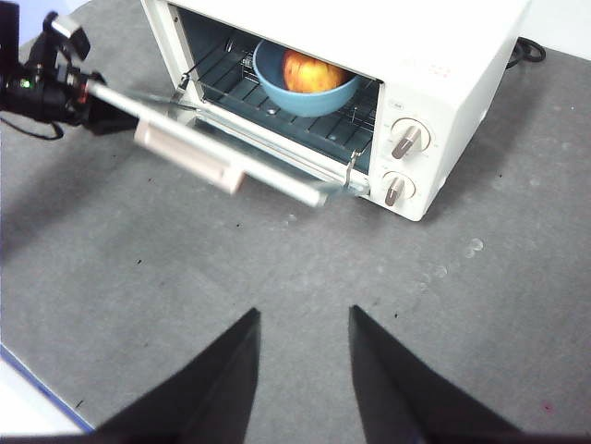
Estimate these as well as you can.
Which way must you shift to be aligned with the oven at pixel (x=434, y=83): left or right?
right
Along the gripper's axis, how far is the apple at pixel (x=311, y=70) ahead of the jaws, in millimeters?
334
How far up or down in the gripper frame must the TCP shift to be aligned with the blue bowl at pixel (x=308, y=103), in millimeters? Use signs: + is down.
-31
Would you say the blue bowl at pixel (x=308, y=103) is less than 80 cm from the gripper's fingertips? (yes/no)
Yes.
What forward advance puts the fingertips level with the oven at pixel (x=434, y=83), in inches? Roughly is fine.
10
